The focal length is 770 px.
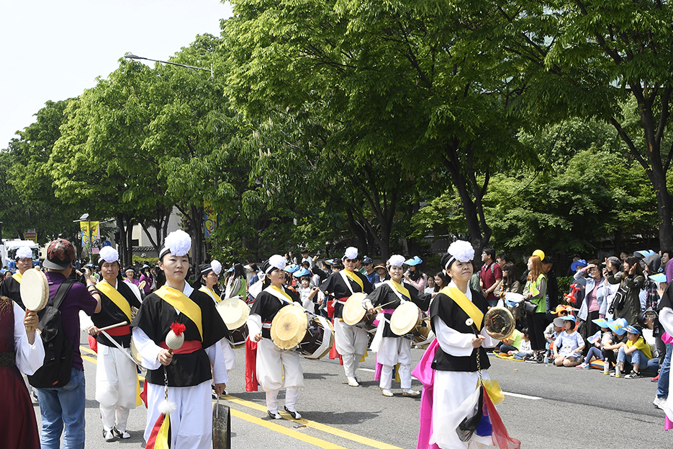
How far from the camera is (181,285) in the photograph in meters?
5.42

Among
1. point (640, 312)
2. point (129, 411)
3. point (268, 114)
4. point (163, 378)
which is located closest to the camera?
point (163, 378)

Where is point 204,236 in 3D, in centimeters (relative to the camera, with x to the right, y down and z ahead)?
(-606, 54, 3540)

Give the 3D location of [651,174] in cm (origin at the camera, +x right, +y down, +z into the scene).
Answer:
(627, -98, 1537)

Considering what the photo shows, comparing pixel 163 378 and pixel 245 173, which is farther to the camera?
pixel 245 173

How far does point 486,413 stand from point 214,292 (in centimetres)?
669

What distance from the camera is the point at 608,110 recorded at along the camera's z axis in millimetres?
15118

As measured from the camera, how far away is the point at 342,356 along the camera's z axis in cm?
1126

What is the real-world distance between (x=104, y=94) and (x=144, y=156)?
3.79 m

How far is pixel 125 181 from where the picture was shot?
129 feet

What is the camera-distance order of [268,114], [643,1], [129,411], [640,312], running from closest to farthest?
1. [129,411]
2. [640,312]
3. [643,1]
4. [268,114]

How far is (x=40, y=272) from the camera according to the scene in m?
5.09

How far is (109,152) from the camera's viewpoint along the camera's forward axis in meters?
34.6

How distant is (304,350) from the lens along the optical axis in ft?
28.7

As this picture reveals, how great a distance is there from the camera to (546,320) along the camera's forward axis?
13750 mm

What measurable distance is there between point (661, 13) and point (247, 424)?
985 centimetres

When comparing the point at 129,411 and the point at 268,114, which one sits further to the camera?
the point at 268,114

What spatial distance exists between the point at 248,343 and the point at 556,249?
17.1m

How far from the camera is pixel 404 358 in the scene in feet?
33.0

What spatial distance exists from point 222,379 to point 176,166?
23900 millimetres

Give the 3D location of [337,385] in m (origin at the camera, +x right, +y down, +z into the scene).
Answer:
(0.02, 2.31, 10.96)

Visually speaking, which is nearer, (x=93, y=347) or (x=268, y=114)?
(x=93, y=347)

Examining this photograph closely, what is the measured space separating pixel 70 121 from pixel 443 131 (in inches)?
1275
